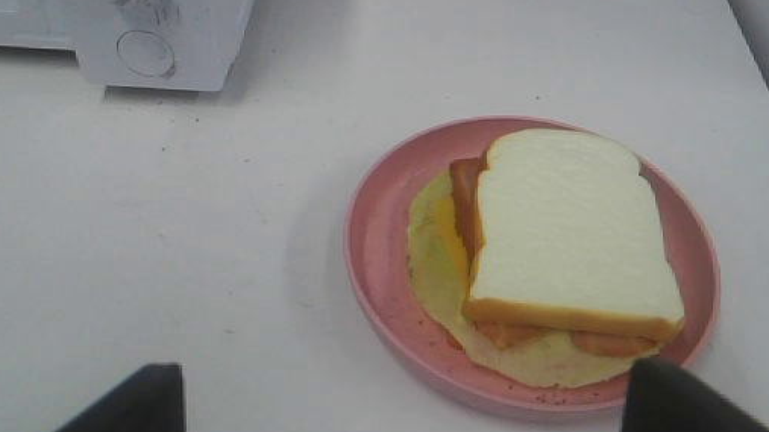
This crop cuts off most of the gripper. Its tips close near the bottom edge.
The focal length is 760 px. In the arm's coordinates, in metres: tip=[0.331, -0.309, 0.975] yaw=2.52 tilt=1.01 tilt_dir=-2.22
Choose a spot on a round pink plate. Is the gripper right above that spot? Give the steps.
Round pink plate: pixel (375, 249)
Where the gripper would land: below the image
Offset right in the image ≈ 0.002 m
Offset up in the image ≈ 0.202 m
Image right, in the arm's axes = (cos(yaw), sin(yaw)) = (cos(2.52), sin(2.52)) = (-0.813, 0.582)
Image up, in the arm's axes = (-sin(yaw), cos(yaw)) = (-0.582, -0.813)
Move = offset right * image right + offset up * image up = 0.002 * (-0.813, 0.582) + 0.202 * (-0.582, -0.813) = (-0.119, -0.163) m
Target = tip + move = (0.331, -0.309) + (-0.119, -0.163) = (0.212, -0.472) m
Distance to move = sqrt((-0.119)^2 + (-0.163)^2) = 0.202 m
Lined up (within 0.02 m)? 0.202 >= 0.02, so no
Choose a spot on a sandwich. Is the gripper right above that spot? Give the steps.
Sandwich: pixel (568, 241)
Where the gripper would land: below the image
Offset right in the image ≈ 0.101 m
Offset up in the image ≈ 0.179 m
Image right, in the arm's axes = (cos(yaw), sin(yaw)) = (cos(2.52), sin(2.52)) = (-0.813, 0.582)
Image up, in the arm's axes = (-sin(yaw), cos(yaw)) = (-0.582, -0.813)
Move = offset right * image right + offset up * image up = 0.101 * (-0.813, 0.582) + 0.179 * (-0.582, -0.813) = (-0.186, -0.087) m
Target = tip + move = (0.331, -0.309) + (-0.186, -0.087) = (0.145, -0.396) m
Distance to move = sqrt((-0.186)^2 + (-0.087)^2) = 0.205 m
Lined up (within 0.02 m)? 0.205 >= 0.02, so no
